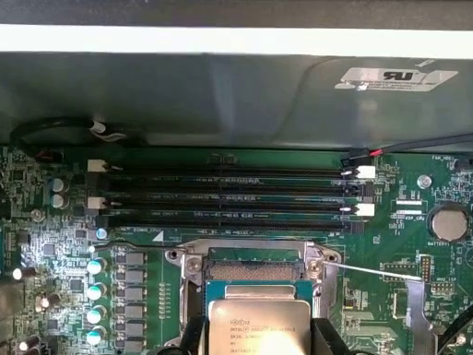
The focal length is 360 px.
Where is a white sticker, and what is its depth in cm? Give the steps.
Pixel: (391, 79)
Edge pixels: (341, 78), (446, 80)
Apparent size = √((446 - 341)² + (80 - 78)²) = 105 px
Real size ≈ 3.1 cm
Depth = focal length × real size / apparent size = 360 × 3.1 / 105 = 10.6 cm
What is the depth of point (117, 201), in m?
0.215
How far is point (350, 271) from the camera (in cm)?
21.8
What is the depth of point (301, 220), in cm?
21.6
